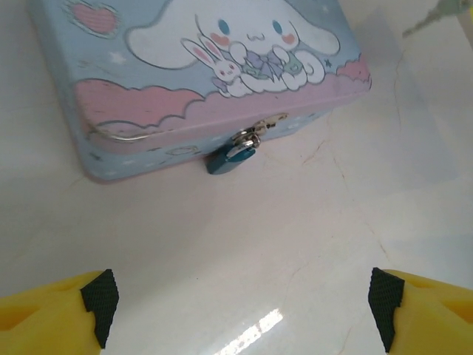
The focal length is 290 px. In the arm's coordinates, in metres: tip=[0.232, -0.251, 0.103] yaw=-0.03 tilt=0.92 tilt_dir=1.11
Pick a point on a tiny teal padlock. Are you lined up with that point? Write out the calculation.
Tiny teal padlock: at (230, 157)
Going straight down, the gripper lands at: (170, 282)
Error right in the picture ≈ 0.024 m
Error up in the picture ≈ 0.071 m
Picture right, in the arm's axes = (cos(yaw), sin(yaw)) = (cos(-0.03), sin(-0.03)) = (1.000, -0.030)
Picture up, in the arm's axes = (-sin(yaw), cos(yaw)) = (0.030, 1.000)
Move = error right × picture right + error up × picture up = 0.024 × (1.000, -0.030) + 0.071 × (0.030, 1.000) = (0.026, 0.070) m
Goal = tip + move = (0.232, -0.251) + (0.026, 0.070) = (0.258, -0.181) m
Length of the move = √(0.026² + 0.070²) = 0.075 m
Lined up (within 0.02 m)? 0.075 ≥ 0.02, so no
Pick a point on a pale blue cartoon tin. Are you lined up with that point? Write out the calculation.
Pale blue cartoon tin: at (214, 66)
Going straight down, the gripper lands at: (170, 282)
Error right in the picture ≈ -0.008 m, ignoring height (the point only appears right of the landing spot because of the viewpoint)
Error up in the picture ≈ 0.090 m
Picture right, in the arm's axes = (cos(yaw), sin(yaw)) = (cos(-0.03), sin(-0.03)) = (1.000, -0.030)
Picture up, in the arm's axes = (-sin(yaw), cos(yaw)) = (0.030, 1.000)
Move = error right × picture right + error up × picture up = -0.008 × (1.000, -0.030) + 0.090 × (0.030, 1.000) = (-0.005, 0.090) m
Goal = tip + move = (0.232, -0.251) + (-0.005, 0.090) = (0.227, -0.161) m
Length of the move = √((-0.005)² + 0.090²) = 0.090 m
Lined up (within 0.02 m)? 0.090 ≥ 0.02, so no
